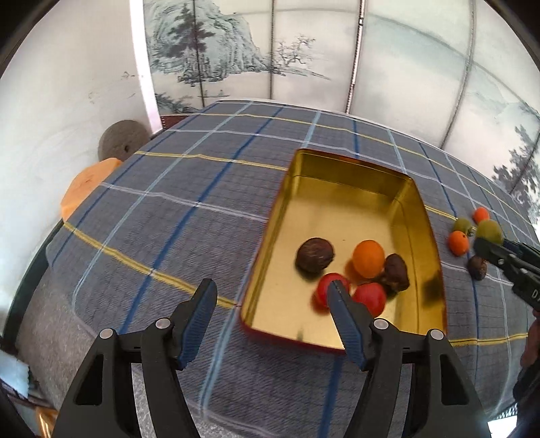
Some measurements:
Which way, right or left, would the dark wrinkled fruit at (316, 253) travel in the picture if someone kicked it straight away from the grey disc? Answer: right
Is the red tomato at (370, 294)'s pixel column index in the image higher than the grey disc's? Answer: yes
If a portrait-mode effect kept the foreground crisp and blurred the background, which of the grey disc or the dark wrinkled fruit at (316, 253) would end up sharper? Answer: the dark wrinkled fruit
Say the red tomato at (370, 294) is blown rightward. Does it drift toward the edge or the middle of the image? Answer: the edge
